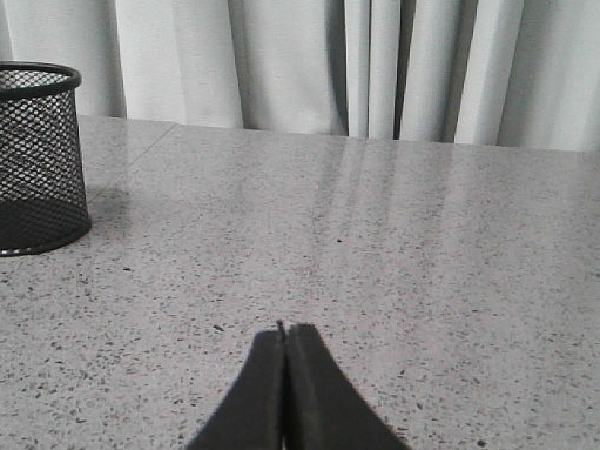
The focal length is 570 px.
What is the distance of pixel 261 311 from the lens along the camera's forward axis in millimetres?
296

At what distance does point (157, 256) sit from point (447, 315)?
0.557ft

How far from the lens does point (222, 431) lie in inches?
3.05

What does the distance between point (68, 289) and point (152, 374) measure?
0.290 ft

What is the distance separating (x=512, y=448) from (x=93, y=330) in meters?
0.189

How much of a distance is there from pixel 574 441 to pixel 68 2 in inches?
23.44

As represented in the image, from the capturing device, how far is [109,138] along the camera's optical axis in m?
0.553

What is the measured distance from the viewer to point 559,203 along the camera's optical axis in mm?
454

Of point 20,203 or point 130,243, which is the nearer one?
point 20,203

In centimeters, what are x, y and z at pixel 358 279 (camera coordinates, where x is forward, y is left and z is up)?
(33.1, -3.4, -3.1)

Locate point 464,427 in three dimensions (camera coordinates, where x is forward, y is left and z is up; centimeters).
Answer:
(23.1, -6.5, -7.9)

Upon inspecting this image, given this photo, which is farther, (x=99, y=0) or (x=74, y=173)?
(x=99, y=0)

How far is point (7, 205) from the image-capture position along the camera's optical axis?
32.7 cm

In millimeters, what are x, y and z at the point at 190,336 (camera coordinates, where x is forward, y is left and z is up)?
(274, 52, -53)

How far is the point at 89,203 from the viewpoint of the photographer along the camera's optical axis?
41.0 cm

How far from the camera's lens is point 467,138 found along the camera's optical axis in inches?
24.00

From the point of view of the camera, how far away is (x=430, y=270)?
1.135 ft

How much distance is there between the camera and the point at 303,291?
316 millimetres

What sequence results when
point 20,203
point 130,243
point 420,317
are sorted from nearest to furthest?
1. point 420,317
2. point 20,203
3. point 130,243

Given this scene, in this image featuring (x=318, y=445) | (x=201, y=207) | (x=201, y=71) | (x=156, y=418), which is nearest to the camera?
(x=318, y=445)

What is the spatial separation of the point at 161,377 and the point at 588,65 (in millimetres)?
522

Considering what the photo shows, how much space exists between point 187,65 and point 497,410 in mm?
477

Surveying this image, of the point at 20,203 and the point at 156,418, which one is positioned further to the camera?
the point at 20,203
